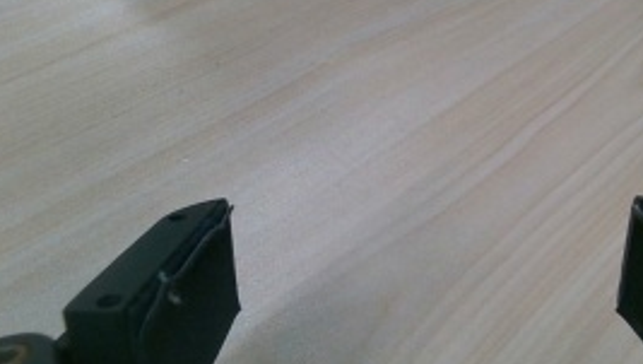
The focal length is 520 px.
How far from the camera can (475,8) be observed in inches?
8.16

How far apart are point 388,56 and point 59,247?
0.120m

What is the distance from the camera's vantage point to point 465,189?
166 millimetres

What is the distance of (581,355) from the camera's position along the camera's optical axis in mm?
144

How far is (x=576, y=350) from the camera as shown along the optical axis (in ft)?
0.475

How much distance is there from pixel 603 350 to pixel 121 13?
18.7 centimetres

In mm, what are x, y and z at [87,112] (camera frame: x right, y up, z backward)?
(-69, 21, -164)

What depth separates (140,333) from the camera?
0.224 ft

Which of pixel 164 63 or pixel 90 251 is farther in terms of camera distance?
pixel 164 63

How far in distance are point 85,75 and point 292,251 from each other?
85 mm

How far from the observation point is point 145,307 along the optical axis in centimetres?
7.0

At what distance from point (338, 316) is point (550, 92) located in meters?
0.118

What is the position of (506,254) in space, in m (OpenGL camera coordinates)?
(0.058, -0.022, -0.157)

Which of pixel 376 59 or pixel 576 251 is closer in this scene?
pixel 576 251

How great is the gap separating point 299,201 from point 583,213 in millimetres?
95

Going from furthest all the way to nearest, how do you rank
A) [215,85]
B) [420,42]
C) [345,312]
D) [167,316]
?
[420,42], [215,85], [345,312], [167,316]

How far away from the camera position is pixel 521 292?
15.1 cm

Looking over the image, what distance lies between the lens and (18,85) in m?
0.166

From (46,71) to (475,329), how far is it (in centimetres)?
15.0

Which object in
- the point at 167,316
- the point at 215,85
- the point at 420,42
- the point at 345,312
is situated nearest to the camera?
the point at 167,316

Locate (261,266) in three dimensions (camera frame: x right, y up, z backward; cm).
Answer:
(-1.6, -2.3, -14.7)

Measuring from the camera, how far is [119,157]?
15.8 centimetres

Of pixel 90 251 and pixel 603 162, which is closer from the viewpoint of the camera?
pixel 90 251
